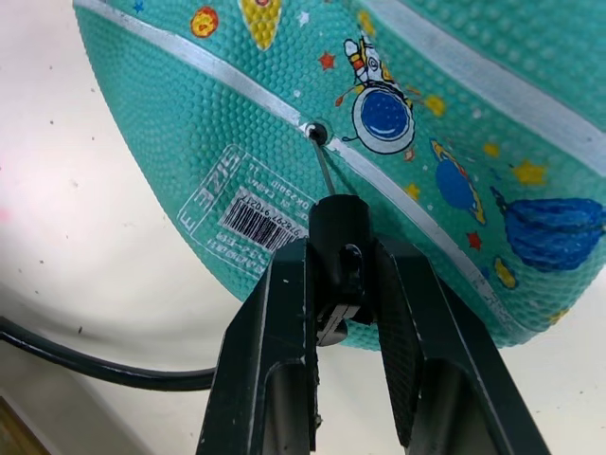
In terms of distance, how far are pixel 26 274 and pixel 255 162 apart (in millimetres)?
139

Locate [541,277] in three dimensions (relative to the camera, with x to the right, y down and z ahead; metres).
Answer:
(0.049, 0.011, 0.077)

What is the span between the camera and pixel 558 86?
6.1cm

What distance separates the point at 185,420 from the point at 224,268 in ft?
0.303

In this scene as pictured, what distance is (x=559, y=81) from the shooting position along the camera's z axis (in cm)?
6.1

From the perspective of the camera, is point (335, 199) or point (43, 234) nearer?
point (335, 199)

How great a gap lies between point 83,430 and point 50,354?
0.131 ft

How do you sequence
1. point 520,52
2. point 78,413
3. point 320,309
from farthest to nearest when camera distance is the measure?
point 78,413 → point 320,309 → point 520,52

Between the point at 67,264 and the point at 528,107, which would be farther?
the point at 67,264

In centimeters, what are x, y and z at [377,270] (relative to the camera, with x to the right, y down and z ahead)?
(1.8, 1.1, 9.2)

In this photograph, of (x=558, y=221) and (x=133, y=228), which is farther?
(x=133, y=228)

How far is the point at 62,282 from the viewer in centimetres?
17.8

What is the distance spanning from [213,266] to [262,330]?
0.230ft

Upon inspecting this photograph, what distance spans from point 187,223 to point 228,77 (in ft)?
0.161

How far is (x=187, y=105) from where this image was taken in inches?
4.54

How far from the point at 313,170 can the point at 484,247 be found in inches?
2.14

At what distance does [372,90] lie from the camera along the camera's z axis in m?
0.105

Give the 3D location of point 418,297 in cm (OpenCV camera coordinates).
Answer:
(2.1, 1.4, 7.0)

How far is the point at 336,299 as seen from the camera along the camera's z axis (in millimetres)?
85

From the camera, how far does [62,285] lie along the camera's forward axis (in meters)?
0.178

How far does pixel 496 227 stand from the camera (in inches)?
3.26

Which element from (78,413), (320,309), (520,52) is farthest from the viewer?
(78,413)

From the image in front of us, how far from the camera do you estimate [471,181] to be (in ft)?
0.290
